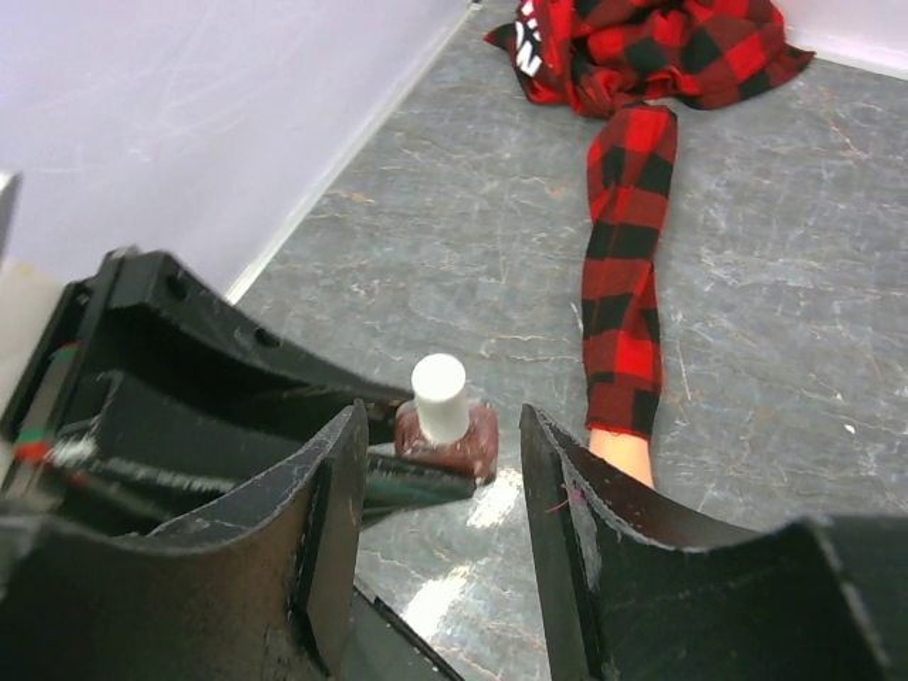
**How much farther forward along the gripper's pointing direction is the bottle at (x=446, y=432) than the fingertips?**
10 millimeters

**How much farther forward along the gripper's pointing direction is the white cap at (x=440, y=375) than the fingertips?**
14 millimeters

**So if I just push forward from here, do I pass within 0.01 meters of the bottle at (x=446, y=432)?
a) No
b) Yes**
a

